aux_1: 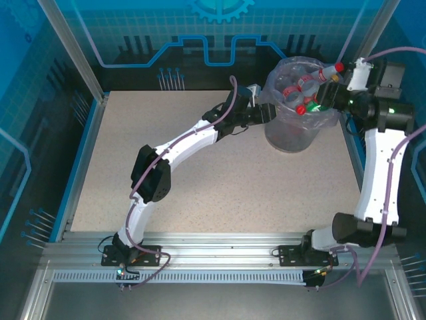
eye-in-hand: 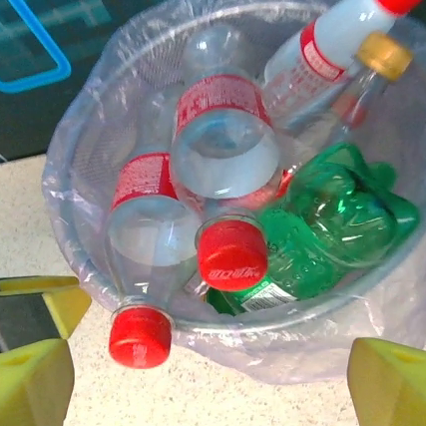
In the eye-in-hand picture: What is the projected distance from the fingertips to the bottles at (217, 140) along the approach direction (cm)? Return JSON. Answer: {"result_cm": 14.0}
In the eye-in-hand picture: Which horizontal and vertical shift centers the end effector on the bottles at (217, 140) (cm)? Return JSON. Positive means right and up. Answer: {"right_cm": 0.6, "up_cm": 1.4}
